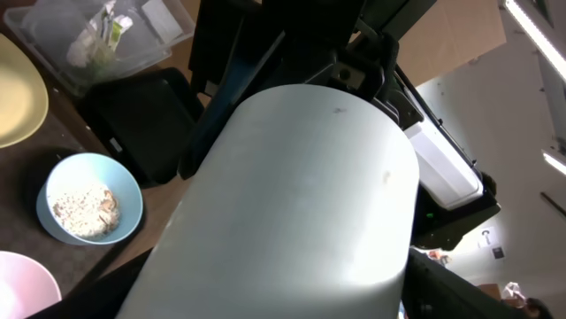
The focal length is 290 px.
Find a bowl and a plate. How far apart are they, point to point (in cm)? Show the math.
Bowl: at (85, 168), depth ≈ 37.4 cm
Plate: at (24, 101), depth ≈ 36.3 cm
Gap in the image plane ≈ 11.2 cm
Depth gap = 37.4 − 36.3 = 1.1 cm
Straight-line distance = √(gap in the image plane² + depth gap²) = √(11.2² + 1.1²) = 11.3 cm
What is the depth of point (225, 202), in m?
0.070
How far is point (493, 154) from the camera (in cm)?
329.8
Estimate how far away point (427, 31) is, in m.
0.744
